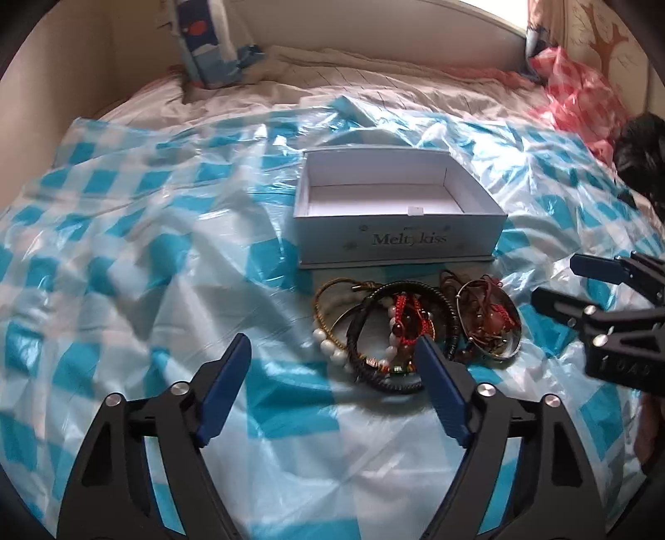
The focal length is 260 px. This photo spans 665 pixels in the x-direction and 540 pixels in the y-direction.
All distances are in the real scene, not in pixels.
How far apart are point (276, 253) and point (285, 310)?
2.24 inches

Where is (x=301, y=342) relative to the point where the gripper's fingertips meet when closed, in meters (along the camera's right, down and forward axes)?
(-0.019, 0.013, 0.035)

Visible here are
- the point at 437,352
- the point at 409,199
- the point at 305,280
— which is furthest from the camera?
the point at 409,199

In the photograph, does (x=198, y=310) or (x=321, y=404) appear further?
(x=198, y=310)

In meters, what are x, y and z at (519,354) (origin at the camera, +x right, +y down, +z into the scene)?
(0.145, 0.065, 0.150)

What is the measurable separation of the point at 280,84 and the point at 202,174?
47.2 centimetres

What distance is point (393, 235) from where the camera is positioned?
187 mm

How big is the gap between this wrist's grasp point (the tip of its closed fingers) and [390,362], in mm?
51

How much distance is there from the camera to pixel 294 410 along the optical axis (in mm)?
138

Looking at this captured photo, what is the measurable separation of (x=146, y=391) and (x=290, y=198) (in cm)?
23.6

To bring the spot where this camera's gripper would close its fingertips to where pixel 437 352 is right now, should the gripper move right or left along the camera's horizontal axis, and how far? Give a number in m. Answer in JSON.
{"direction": "right", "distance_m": 0.044}

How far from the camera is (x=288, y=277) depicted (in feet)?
0.648

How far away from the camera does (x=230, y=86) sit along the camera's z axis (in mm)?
625

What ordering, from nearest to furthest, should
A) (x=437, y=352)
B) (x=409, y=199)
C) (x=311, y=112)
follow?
(x=437, y=352) → (x=409, y=199) → (x=311, y=112)

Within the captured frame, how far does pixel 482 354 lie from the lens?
155 millimetres

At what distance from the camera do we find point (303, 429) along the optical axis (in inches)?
5.03

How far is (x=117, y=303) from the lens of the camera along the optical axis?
17.5 centimetres

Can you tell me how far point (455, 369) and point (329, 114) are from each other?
1.599ft

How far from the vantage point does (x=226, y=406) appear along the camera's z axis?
7.9cm

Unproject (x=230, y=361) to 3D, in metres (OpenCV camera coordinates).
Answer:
(-0.039, 0.035, 0.090)

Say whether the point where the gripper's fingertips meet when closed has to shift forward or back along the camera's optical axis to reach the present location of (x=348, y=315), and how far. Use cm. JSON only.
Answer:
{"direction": "forward", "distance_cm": 5.1}

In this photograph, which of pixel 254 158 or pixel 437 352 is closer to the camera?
pixel 437 352

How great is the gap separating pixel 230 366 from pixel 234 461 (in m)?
0.070

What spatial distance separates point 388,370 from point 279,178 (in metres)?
0.260

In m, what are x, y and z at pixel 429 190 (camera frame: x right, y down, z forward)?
(0.120, -0.098, 0.285)

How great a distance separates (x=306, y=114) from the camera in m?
0.435

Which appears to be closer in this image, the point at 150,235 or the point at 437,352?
the point at 437,352
